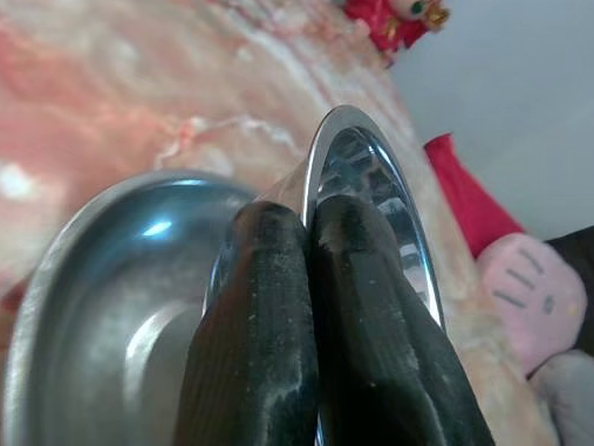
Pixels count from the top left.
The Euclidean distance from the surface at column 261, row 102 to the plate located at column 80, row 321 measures 10.6 inches.
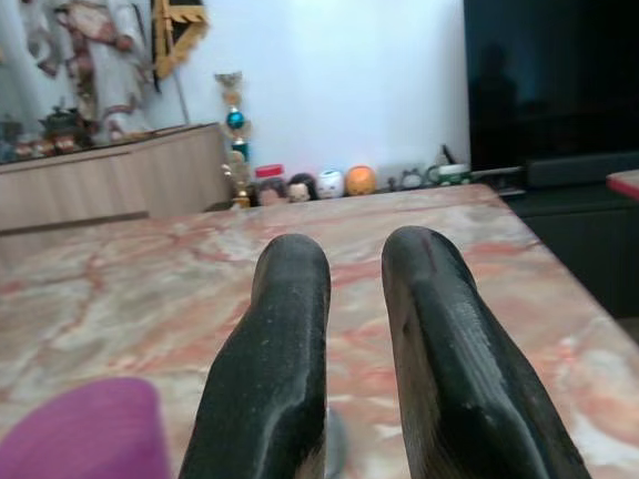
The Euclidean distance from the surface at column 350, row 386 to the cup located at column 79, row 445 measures 7.4 inches.
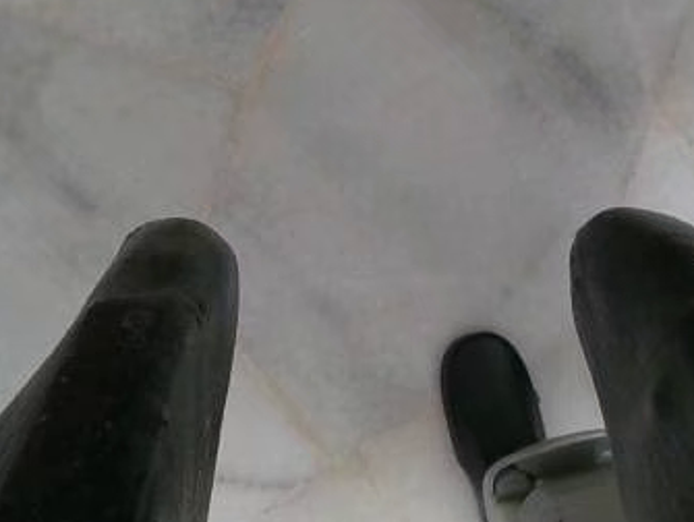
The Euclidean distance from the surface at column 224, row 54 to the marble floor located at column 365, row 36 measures 4.5 inches.
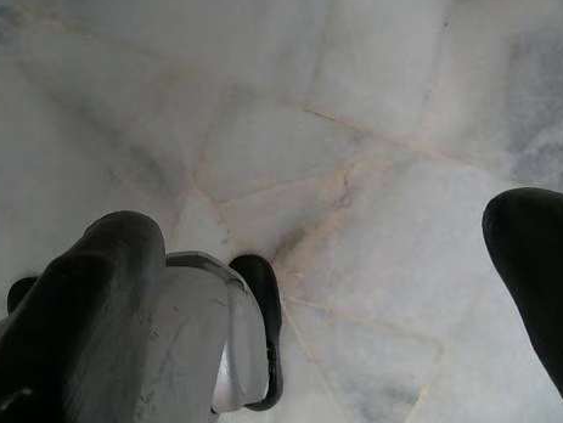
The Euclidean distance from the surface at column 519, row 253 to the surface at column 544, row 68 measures 25.4 inches.
